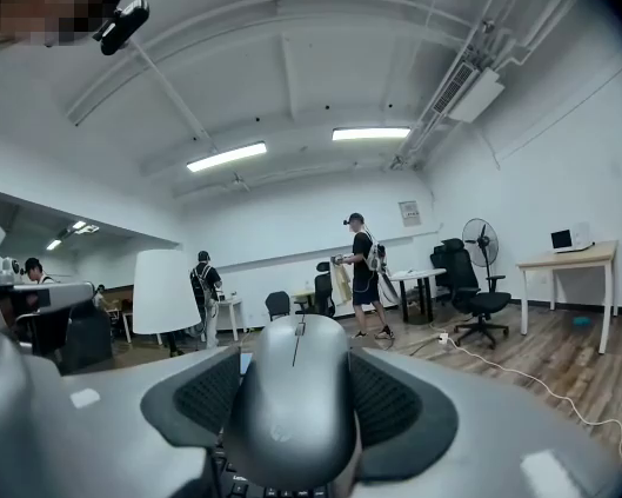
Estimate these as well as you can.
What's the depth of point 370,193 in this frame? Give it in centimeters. 395.6 centimeters
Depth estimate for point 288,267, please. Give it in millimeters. 3788 millimeters
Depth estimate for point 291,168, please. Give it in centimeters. 344.4 centimeters
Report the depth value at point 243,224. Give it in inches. 148.8 inches
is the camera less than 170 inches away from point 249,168 yep
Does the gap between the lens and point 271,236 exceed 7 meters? nope
